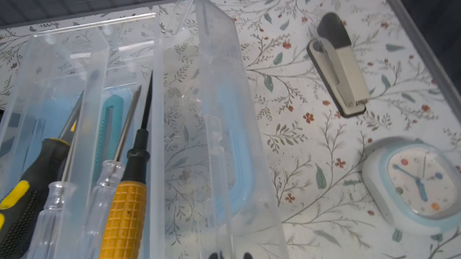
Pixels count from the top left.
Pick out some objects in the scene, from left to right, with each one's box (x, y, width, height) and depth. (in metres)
beige and black stapler: [307, 13, 63, 104]; 0.312 m
black plastic part: [317, 13, 35, 36]; 0.307 m

